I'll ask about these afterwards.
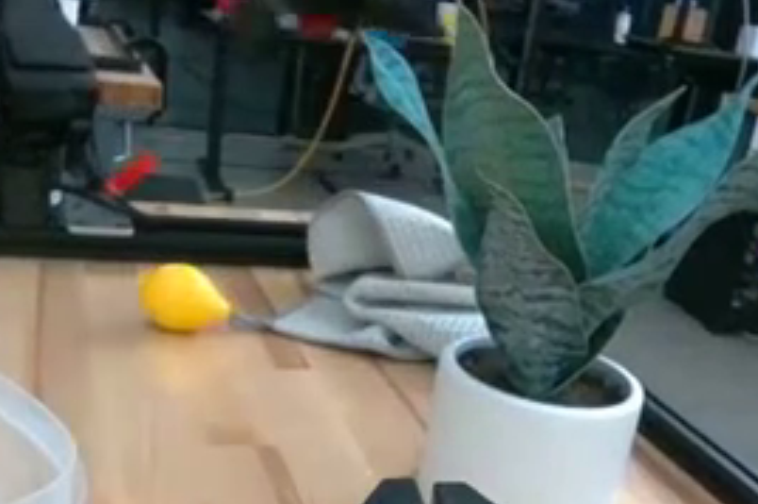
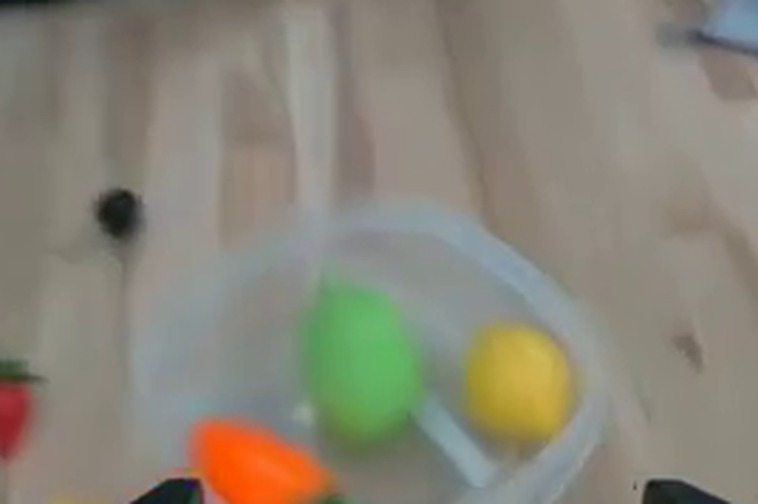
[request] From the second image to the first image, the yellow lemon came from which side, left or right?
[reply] Right.
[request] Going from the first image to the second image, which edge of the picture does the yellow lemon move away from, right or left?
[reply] Left.
